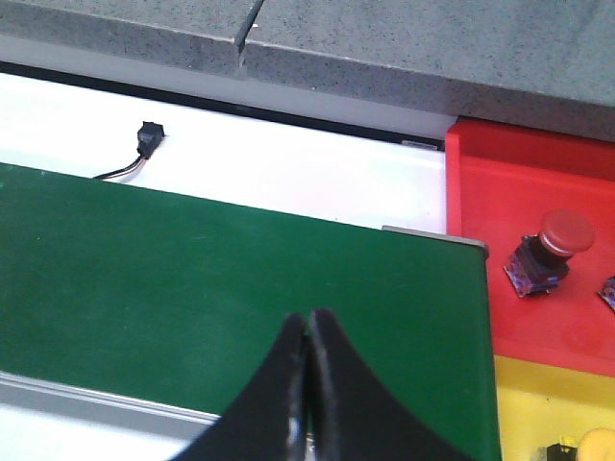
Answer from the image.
Question: The red button must be brought in line with the gripper. Does it move left or right in the image?
Answer: left

Question: Does the red tray at 509,173 lie to the right of the gripper in the frame? Yes or no?
Answer: yes

Question: Is the gripper's fingertip position short of the red tray at 509,173 after moving 0.6 metres forward? Yes or no?
Answer: no

